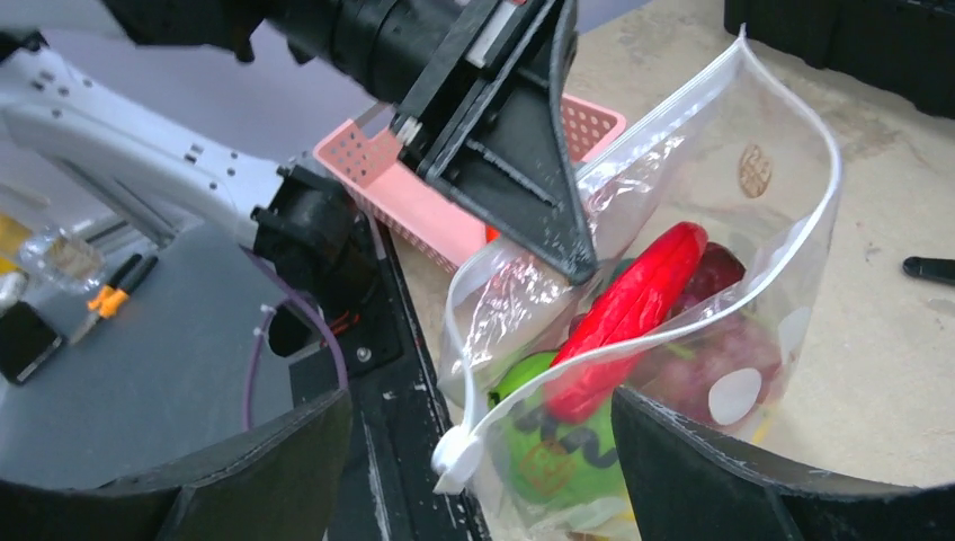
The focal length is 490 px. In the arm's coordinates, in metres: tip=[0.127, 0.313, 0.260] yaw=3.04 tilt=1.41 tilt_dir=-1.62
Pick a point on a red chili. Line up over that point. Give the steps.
Red chili: at (631, 307)
Going straight down, the gripper lands at: (499, 424)
Gap right in the picture: about 0.052 m
Gap up in the picture: about 0.057 m
Picture right, in the arm's axes = (cos(yaw), sin(yaw)) = (cos(3.04), sin(3.04)) = (-0.995, 0.101)
Picture up, in the arm's axes = (-sin(yaw), cos(yaw)) = (-0.101, -0.995)
Move = gap right * picture right + gap up * picture up = 0.052 * (-0.995, 0.101) + 0.057 * (-0.101, -0.995) = (-0.057, -0.051) m
Target = tip + move = (0.127, 0.313) + (-0.057, -0.051) = (0.070, 0.262) m
Distance to move = sqrt((-0.057)^2 + (-0.051)^2) = 0.076 m
Lined up before the move (within 0.02 m)? 0.076 >= 0.02, so no
